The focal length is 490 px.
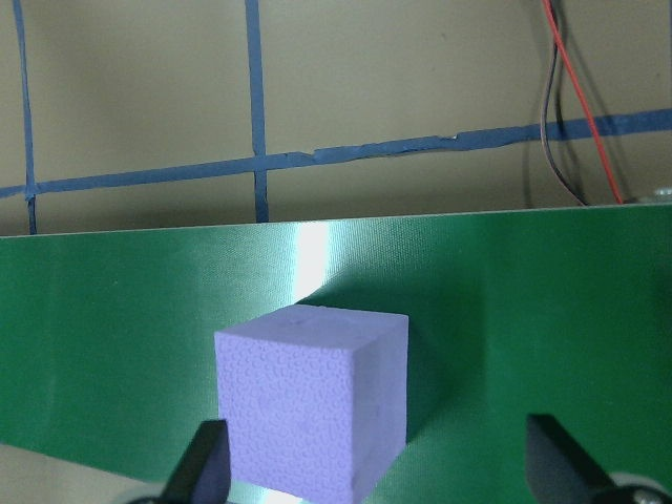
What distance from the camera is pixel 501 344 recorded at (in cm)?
20.3

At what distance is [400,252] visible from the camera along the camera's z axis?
0.720ft

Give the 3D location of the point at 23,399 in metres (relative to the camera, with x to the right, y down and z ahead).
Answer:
(-0.222, 0.104, 0.338)

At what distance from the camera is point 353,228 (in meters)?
0.23

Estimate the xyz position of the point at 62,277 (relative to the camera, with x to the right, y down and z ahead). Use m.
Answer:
(-0.182, 0.017, 0.317)

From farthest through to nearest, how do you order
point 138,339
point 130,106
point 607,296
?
1. point 130,106
2. point 138,339
3. point 607,296

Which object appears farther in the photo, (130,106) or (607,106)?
(130,106)

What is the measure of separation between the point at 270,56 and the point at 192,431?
0.24 meters

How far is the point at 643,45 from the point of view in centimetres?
23.4

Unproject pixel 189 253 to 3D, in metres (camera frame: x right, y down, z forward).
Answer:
(-0.084, 0.001, 0.271)

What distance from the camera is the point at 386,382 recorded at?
0.20m

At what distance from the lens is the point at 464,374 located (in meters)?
0.21

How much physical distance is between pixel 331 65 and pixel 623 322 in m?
0.22

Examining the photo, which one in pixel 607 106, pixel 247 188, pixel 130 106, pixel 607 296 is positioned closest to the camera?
pixel 607 296

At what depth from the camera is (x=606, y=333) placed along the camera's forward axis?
0.19 meters

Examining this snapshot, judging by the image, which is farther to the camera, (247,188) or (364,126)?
(247,188)

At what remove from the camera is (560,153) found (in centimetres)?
25.3

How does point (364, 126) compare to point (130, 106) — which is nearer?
point (364, 126)

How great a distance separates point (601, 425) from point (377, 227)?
0.12 metres

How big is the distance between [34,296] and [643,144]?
378 millimetres

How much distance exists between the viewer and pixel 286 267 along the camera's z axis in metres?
0.24

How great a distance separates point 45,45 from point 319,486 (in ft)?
1.41

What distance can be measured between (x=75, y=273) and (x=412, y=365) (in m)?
0.23
